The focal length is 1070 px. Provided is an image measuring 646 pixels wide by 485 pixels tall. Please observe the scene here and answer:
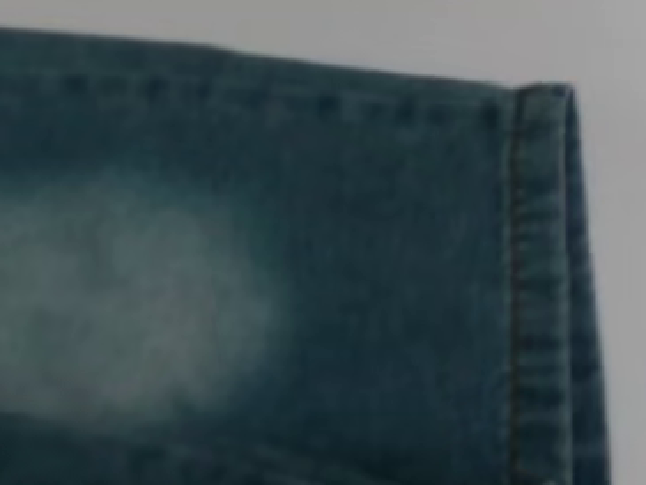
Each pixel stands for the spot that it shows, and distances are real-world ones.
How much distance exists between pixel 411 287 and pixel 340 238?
0.03 m

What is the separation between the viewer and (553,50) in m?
0.37

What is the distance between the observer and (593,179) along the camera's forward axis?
1.109 ft

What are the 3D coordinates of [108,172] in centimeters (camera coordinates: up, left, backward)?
(2.3, 7.0, -35.1)

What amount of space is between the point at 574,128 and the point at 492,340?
8.4 cm

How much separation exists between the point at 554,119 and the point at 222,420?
14.5 centimetres

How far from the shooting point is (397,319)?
0.31 m

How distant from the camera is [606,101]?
1.162 ft

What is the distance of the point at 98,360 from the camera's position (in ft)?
1.03

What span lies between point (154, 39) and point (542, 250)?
158 mm

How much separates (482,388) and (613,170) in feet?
0.29

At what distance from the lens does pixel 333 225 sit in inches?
13.04

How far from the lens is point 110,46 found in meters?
0.38

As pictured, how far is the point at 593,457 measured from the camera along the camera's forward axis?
0.29 m

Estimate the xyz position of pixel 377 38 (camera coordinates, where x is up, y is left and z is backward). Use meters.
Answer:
(0.072, -0.019, -0.378)

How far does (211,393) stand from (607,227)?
0.13m

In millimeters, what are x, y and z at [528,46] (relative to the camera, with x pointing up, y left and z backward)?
(68, -71, -370)

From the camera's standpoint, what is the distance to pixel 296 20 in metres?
0.39
